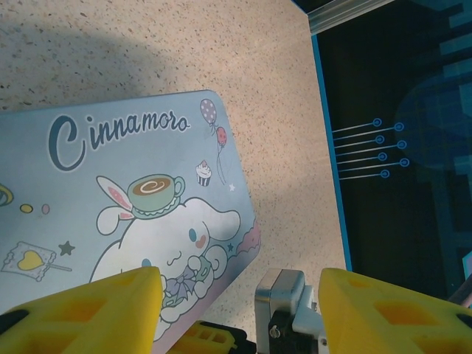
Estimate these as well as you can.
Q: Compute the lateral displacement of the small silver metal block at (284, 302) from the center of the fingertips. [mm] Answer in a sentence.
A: In the left-right direction, the small silver metal block at (284, 302) is displaced from the claw by 23 mm to the right.
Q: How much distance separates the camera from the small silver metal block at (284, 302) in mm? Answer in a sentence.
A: Along the camera's viewing axis, the small silver metal block at (284, 302) is 150 mm out.
